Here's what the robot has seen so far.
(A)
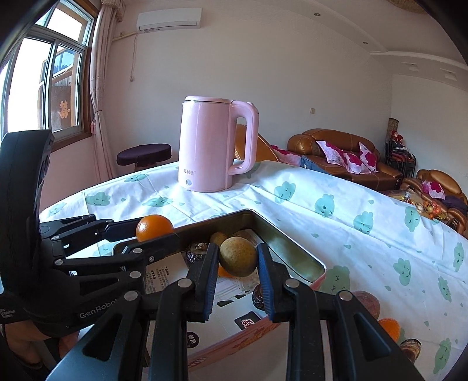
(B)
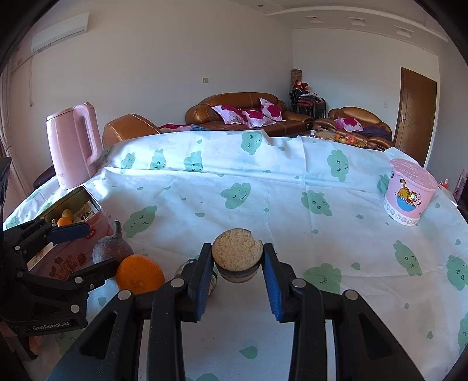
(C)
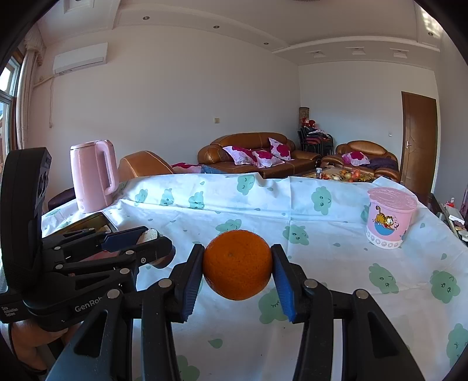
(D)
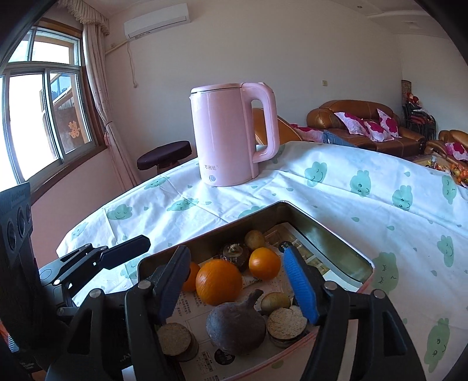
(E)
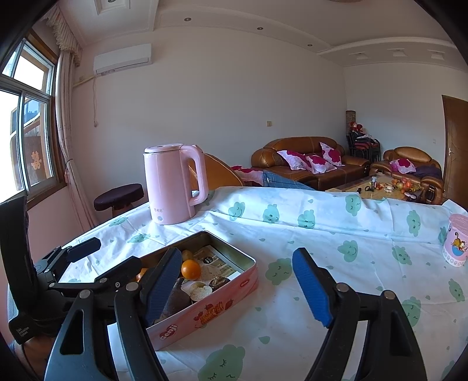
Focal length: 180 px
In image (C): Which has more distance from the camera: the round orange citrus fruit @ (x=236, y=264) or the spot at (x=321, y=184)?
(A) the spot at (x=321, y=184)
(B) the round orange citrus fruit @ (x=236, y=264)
A
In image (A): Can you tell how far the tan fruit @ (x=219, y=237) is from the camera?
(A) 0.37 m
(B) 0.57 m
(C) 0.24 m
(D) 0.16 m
C
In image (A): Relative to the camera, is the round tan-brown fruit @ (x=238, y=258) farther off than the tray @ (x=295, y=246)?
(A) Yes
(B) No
B
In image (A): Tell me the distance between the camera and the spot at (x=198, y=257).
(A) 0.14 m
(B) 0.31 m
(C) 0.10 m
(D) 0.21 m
D
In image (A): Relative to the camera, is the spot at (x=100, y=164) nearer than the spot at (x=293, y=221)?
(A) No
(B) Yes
A
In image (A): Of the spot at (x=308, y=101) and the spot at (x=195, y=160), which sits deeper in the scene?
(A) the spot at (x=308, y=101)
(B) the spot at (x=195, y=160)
A
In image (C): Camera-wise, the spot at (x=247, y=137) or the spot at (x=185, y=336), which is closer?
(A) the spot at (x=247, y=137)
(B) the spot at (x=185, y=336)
B
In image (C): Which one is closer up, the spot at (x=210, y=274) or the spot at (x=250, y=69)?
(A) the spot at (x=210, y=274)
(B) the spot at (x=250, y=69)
A
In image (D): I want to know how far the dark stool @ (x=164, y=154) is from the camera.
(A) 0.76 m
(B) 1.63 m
B
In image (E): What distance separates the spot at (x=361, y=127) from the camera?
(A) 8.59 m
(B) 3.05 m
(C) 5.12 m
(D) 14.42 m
B
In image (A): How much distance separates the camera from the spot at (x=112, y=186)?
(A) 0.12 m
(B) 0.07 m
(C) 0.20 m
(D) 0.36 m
D
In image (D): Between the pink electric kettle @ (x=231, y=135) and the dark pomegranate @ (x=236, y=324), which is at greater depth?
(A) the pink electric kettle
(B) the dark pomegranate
A
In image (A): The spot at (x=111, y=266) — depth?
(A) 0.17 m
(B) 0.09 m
B
